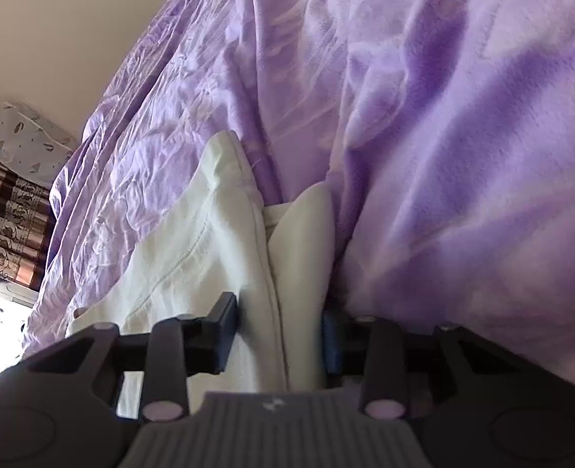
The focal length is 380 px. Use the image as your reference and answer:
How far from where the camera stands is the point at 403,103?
0.112m

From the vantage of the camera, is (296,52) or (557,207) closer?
(557,207)

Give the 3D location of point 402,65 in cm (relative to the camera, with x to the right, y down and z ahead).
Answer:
(3.7, -5.3, 10.9)

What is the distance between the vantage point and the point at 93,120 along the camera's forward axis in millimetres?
859

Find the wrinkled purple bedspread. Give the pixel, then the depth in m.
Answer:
(431, 73), 0.099 m

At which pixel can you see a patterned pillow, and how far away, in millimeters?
(22,139), 1623 millimeters

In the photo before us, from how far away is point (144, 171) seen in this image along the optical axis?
0.368 metres

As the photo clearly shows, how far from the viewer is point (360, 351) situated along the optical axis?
0.288ft

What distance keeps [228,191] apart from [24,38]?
78.27 inches

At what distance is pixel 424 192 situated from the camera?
9.6cm

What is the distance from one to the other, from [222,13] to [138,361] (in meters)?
0.350

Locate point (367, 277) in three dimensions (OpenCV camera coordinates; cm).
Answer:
(2.5, 1.4, 11.8)

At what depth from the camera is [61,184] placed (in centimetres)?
80.4

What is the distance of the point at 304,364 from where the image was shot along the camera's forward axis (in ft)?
0.354

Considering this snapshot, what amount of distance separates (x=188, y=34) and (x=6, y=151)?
5.781 ft

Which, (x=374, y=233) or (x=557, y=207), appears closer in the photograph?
(x=557, y=207)

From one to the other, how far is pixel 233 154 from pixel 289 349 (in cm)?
11.6

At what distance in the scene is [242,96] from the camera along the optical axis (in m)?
0.234

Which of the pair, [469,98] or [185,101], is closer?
[469,98]
